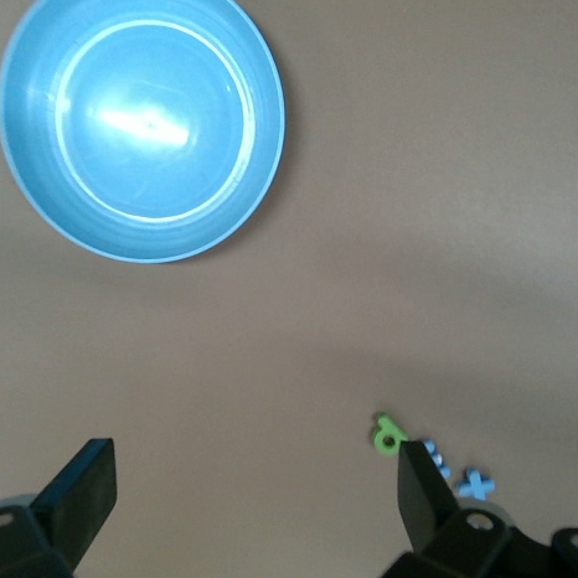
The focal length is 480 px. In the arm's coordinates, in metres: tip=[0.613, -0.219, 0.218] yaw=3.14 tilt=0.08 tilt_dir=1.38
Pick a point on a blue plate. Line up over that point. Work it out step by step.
Blue plate: pixel (140, 109)
Going straight down, the gripper lands at: (278, 318)
Offset right in the image ~ -0.096 m
Offset up in the image ~ 0.159 m
Image right, in the arm's axes = (cos(yaw), sin(yaw)) = (cos(3.14), sin(3.14)) = (-1.000, 0.002)
Image up, in the arm's axes = (-sin(yaw), cos(yaw)) = (-0.002, -1.000)
Move = offset right * image right + offset up * image up = -0.096 * (-1.000, 0.002) + 0.159 * (-0.002, -1.000) = (0.096, -0.159) m
Goal = tip + move = (0.613, -0.219) + (0.096, -0.159) = (0.709, -0.378) m
Length of the move = sqrt(0.096**2 + (-0.159)**2) = 0.186 m
Lined up before moving (within 0.02 m)? 0.186 >= 0.02, so no
